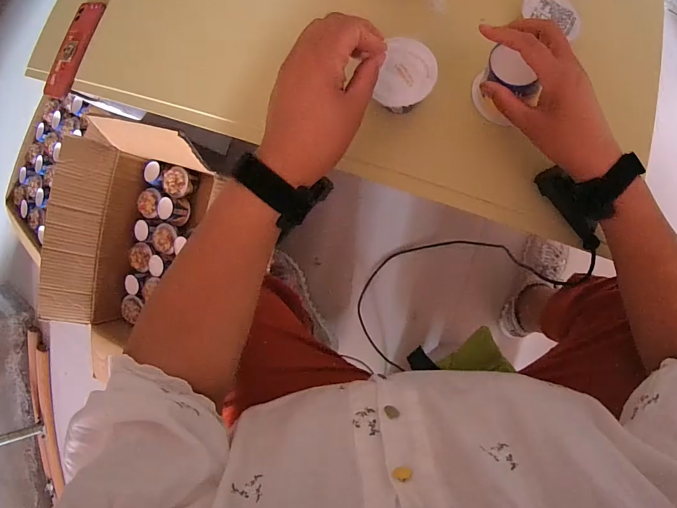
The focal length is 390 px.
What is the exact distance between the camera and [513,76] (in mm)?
283

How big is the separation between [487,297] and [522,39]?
24.84 inches

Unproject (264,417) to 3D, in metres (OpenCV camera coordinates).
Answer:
(-0.062, 0.127, 0.286)

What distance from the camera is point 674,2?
634mm

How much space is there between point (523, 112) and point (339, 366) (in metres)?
0.338

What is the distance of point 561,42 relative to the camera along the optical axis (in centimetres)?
24.8

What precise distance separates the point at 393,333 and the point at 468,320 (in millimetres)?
164

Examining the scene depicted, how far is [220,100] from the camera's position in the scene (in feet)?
1.378

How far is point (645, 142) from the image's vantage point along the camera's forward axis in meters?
0.326

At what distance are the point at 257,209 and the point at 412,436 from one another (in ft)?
0.618

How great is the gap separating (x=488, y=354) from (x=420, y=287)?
32.0 centimetres

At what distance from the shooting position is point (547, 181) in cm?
32.3

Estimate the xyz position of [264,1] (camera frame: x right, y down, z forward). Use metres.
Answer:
(-0.106, -0.304, 0.406)

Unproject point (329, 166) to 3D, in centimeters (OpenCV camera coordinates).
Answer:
(-0.8, -6.5, 28.8)

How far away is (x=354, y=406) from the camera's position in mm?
271

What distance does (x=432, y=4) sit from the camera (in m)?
0.369

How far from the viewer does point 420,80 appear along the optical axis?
320mm
